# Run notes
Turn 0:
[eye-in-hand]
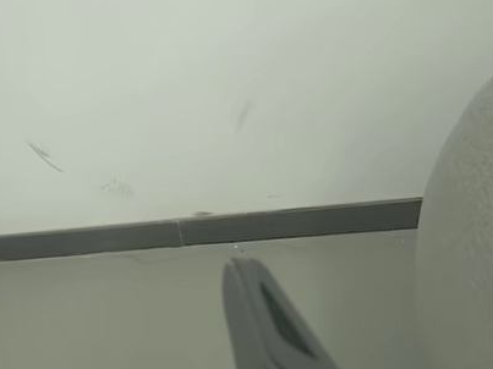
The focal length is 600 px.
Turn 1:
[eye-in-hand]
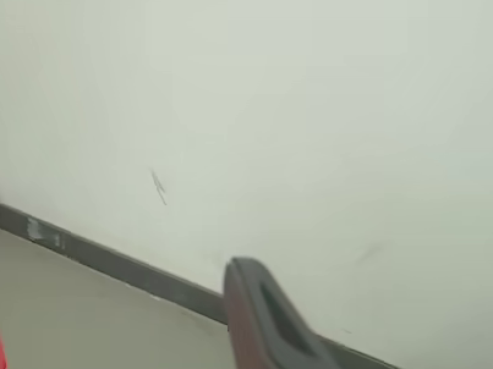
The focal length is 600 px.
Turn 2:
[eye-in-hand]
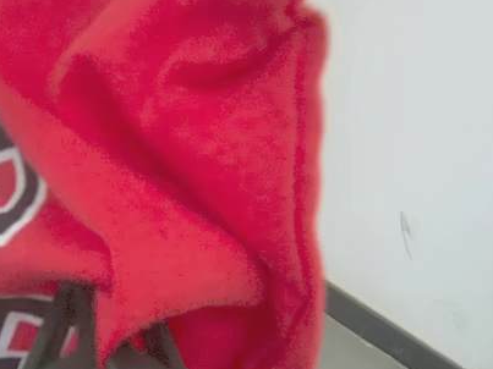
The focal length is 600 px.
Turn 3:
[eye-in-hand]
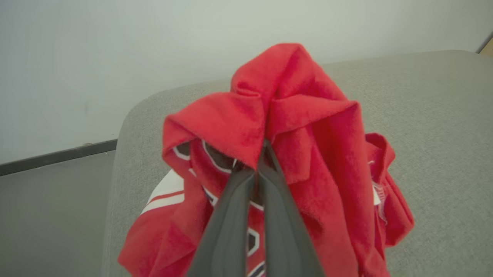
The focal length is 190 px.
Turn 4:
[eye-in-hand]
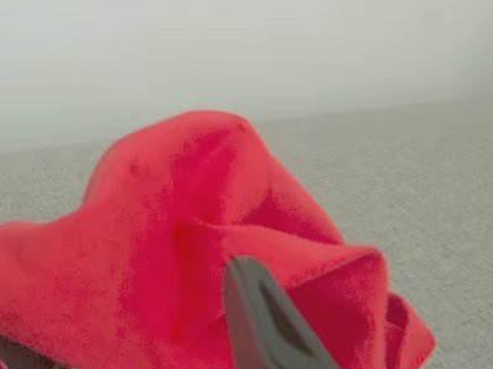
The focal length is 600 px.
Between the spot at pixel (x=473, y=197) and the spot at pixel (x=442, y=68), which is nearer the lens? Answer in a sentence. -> The spot at pixel (x=473, y=197) is in front.
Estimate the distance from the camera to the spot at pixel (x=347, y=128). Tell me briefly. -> 54.0 cm.
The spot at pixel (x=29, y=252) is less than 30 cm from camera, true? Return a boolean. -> true
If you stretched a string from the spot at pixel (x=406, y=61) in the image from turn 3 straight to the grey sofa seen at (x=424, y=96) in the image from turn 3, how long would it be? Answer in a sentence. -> The distance is about 14.1 cm.
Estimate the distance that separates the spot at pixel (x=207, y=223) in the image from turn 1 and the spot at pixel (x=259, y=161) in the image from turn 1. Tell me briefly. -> 11.3 cm
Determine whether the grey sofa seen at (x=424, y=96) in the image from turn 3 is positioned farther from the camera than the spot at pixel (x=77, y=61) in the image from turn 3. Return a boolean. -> false
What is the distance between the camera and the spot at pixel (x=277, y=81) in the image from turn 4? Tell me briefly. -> Close to 80.0 cm.
